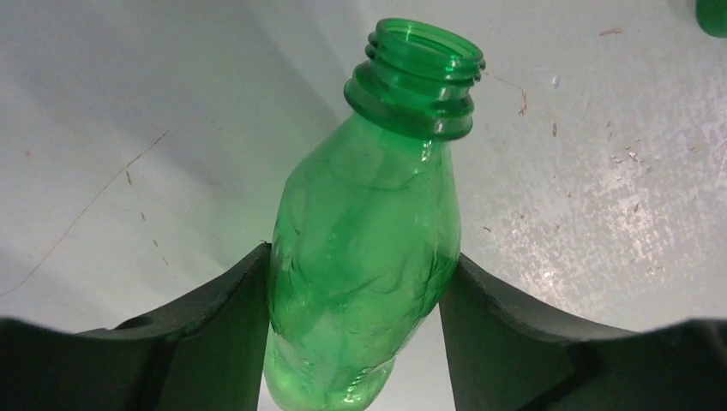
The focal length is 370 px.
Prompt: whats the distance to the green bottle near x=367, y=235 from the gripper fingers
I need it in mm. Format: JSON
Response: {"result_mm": 47}

